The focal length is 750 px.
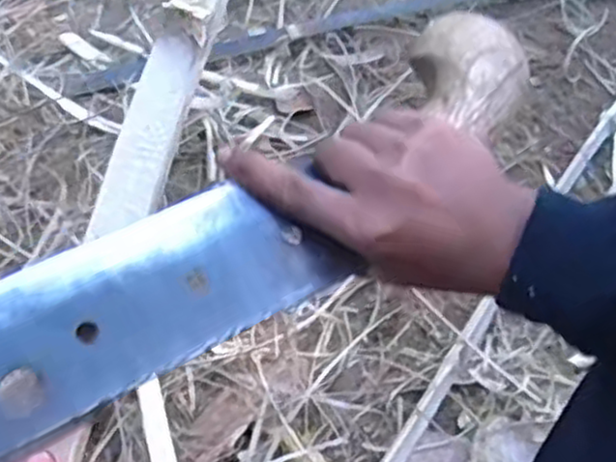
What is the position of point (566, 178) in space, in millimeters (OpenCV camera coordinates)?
(389, -80, 1127)

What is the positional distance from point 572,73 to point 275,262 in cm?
109.0

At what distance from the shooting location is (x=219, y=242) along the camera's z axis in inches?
14.08

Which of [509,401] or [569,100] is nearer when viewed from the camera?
[509,401]

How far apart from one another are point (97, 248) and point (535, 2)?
4.232 ft

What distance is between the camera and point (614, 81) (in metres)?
1.300

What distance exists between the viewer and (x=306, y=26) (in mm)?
1258

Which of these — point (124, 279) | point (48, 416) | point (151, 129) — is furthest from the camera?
point (151, 129)

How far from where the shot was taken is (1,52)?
1175 millimetres

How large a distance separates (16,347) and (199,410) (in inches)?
21.91

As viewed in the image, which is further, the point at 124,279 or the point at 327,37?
the point at 327,37

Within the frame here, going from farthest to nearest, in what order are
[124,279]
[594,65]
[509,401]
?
1. [594,65]
2. [509,401]
3. [124,279]

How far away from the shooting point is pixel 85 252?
34.4cm

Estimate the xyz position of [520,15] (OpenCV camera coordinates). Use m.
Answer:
(0.409, -0.414, 1.427)

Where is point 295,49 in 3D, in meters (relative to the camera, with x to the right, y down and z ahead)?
(-0.021, -0.306, 1.251)

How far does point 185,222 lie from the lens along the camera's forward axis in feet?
1.178

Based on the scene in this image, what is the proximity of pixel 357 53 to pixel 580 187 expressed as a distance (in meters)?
0.417

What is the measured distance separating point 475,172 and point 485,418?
55.0 cm

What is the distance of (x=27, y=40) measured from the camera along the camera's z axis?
1215mm

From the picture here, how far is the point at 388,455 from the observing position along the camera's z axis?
2.653 feet

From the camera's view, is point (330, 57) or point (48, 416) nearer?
point (48, 416)

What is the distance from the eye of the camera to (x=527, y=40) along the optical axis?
1.375 meters

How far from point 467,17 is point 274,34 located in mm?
835
